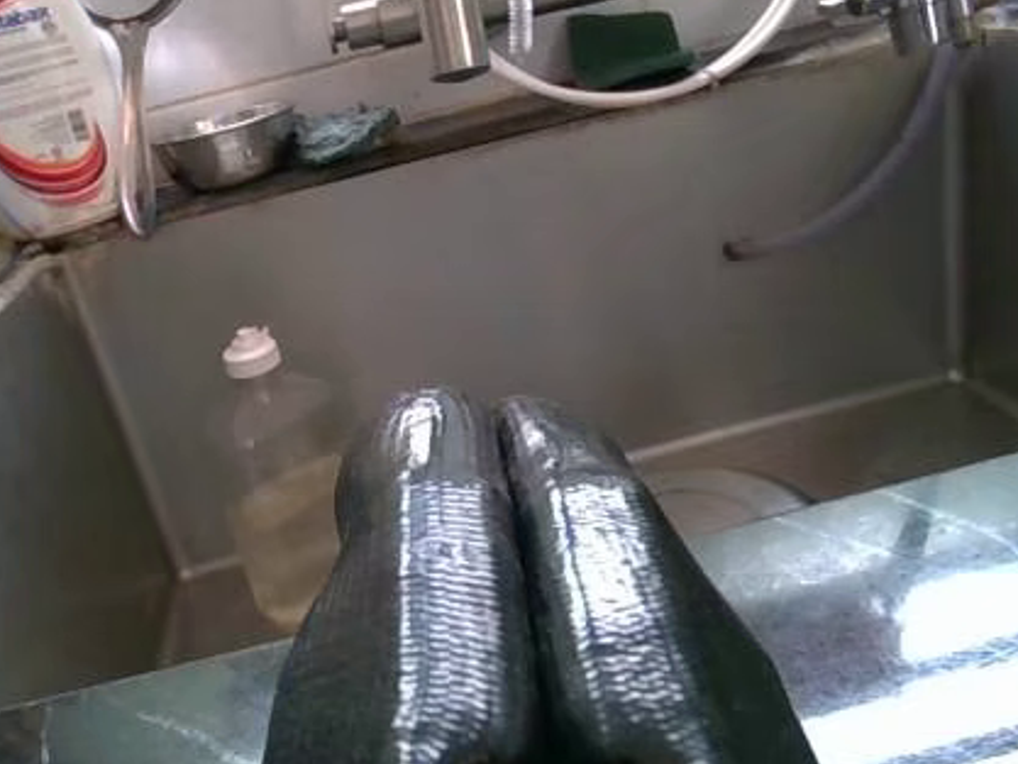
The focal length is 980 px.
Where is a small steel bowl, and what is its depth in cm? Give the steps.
Pixel: (223, 152)
Edges: (168, 166), (293, 133)
Apparent size = √((293 - 168)² + (166 - 133)²) = 129 px
True size ≈ 7.3 cm
Depth = focal length × true size / apparent size = 980 × 7.3 / 129 = 55.5 cm
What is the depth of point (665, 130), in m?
0.549
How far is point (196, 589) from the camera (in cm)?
60.2
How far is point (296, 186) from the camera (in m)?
0.543
